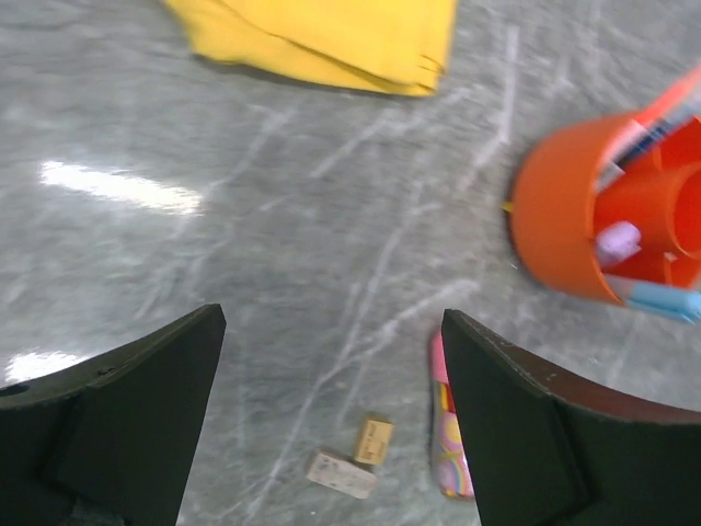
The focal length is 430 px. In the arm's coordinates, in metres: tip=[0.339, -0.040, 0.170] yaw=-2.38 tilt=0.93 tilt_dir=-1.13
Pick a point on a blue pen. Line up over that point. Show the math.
Blue pen: pixel (670, 301)
Spot straight below the gripper: (251, 287)
Error right in the picture ≈ 0.234 m
Error up in the picture ≈ -0.004 m
Picture right, in the arm's axes = (cos(yaw), sin(yaw)) = (cos(-2.38), sin(-2.38)) = (-0.724, -0.690)
Picture up, in the arm's axes = (-sin(yaw), cos(yaw)) = (0.690, -0.724)
Move = error right · picture right + error up · picture up = 0.234 · (-0.724, -0.690) + (-0.004) · (0.690, -0.724) = (-0.172, -0.159) m
Goal = tip + move = (0.339, -0.040) + (-0.172, -0.159) = (0.167, -0.199) m
Length of the move = √((-0.172)² + (-0.159)²) = 0.234 m
Already lined up (within 0.02 m)? 0.234 ≥ 0.02, so no
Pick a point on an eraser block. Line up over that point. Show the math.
Eraser block: pixel (330, 470)
Spot straight below the gripper: (251, 287)
Error right in the picture ≈ 0.056 m
Error up in the picture ≈ -0.134 m
Picture right, in the arm's axes = (cos(yaw), sin(yaw)) = (cos(-2.38), sin(-2.38)) = (-0.724, -0.690)
Picture up, in the arm's axes = (-sin(yaw), cos(yaw)) = (0.690, -0.724)
Move = error right · picture right + error up · picture up = 0.056 · (-0.724, -0.690) + (-0.134) · (0.690, -0.724) = (-0.133, 0.058) m
Goal = tip + move = (0.339, -0.040) + (-0.133, 0.058) = (0.206, 0.018) m
Length of the move = √((-0.133)² + 0.058²) = 0.145 m
Already lined up (within 0.02 m)? 0.145 ≥ 0.02, so no
